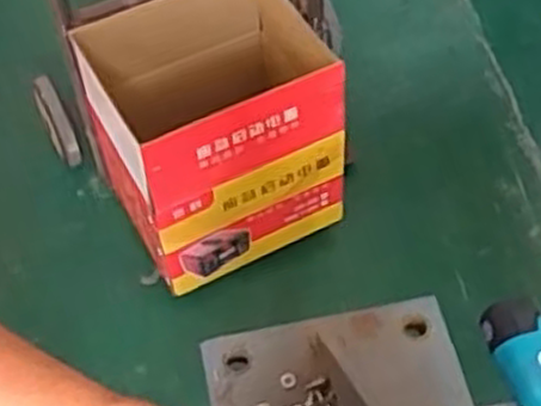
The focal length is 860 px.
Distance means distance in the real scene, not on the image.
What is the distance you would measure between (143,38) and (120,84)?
0.320ft

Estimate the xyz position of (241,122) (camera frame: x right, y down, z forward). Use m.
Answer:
(-0.044, -0.123, 1.325)

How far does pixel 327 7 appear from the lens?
1723 millimetres

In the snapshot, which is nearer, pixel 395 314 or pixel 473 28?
pixel 395 314

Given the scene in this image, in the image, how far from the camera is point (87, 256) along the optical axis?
174.6 cm

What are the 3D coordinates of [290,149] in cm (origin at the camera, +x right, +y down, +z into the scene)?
(3.3, -8.7, 143.4)

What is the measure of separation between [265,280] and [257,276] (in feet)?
0.061

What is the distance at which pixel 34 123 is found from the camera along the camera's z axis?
1814 mm

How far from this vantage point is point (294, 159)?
144.9 cm

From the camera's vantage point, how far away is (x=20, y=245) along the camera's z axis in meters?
1.823

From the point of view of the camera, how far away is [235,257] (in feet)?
5.127

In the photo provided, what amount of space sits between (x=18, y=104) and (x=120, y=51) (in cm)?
40.4

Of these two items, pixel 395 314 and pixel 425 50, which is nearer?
pixel 395 314

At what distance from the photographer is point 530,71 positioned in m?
2.083

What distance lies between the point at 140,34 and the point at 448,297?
0.765 meters

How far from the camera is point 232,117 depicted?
4.309 feet

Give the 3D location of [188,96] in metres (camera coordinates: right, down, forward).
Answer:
(-0.156, -0.201, 1.634)

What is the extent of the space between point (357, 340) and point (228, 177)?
2.352 feet

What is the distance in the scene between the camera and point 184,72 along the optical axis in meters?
1.601

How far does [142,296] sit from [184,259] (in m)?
0.246
